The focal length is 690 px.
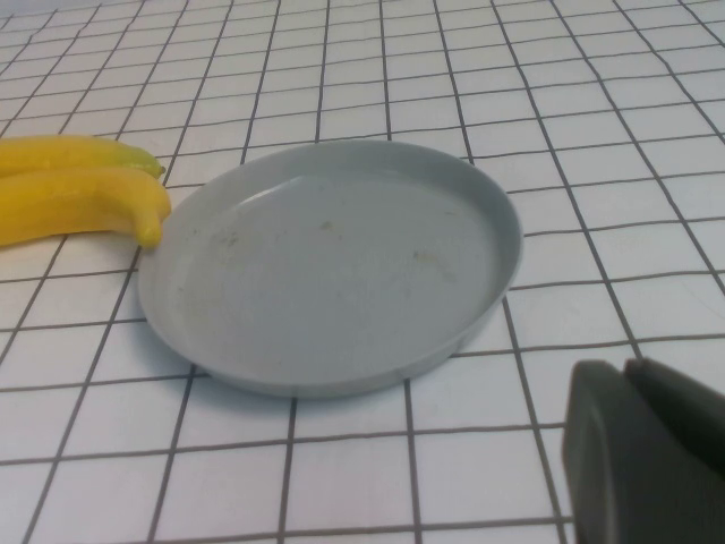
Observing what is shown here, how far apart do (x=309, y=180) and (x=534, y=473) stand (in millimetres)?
230

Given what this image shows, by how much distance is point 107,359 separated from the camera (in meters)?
0.33

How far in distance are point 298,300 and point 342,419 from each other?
3.01 inches

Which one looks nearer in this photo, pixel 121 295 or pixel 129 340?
pixel 129 340

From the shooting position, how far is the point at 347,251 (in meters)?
0.36

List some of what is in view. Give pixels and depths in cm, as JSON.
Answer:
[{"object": "grey plate", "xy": [327, 261], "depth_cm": 36.1}, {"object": "bananas", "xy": [67, 188], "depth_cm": 38.6}]

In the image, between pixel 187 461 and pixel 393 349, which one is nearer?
pixel 187 461

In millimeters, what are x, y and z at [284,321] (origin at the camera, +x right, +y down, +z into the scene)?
(-36, 17, 331)

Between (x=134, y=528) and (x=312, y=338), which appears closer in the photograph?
(x=134, y=528)

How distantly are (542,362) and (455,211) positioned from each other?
11.3 centimetres

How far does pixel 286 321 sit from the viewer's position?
33.1 centimetres

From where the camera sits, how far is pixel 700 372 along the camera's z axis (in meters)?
0.28

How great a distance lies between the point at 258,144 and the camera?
470 mm

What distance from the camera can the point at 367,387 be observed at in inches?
11.29

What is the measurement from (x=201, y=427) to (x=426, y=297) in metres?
0.12

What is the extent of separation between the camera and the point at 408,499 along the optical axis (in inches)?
10.01

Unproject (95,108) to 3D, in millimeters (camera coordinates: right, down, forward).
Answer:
(-208, -141, 546)

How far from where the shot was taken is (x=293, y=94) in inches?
20.48
